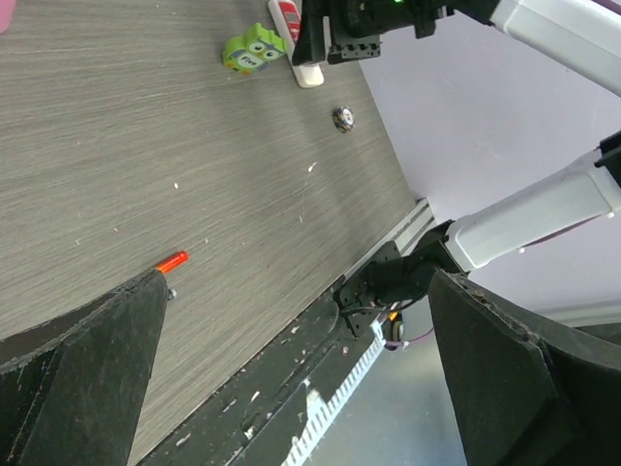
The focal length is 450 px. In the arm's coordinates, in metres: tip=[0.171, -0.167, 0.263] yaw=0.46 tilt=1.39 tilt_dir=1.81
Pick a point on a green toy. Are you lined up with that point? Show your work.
Green toy: pixel (254, 48)
Going straight down, the gripper lands at: (22, 345)
Gap right in the image ~ 0.146 m
Gap up in the image ~ 0.343 m
Image right, in the arm's axes = (cos(yaw), sin(yaw)) = (cos(0.46), sin(0.46)) = (0.896, 0.444)
Image up, in the arm's axes = (-sin(yaw), cos(yaw)) = (-0.444, 0.896)
Move = gap right * image right + gap up * image up = 0.146 * (0.896, 0.444) + 0.343 * (-0.444, 0.896) = (-0.021, 0.372) m
Goal = tip + move = (0.171, -0.167) + (-0.021, 0.372) = (0.150, 0.205) m
Distance to move = sqrt((-0.021)**2 + 0.372**2) = 0.373 m
Lined up (within 0.02 m)? 0.373 >= 0.02, so no
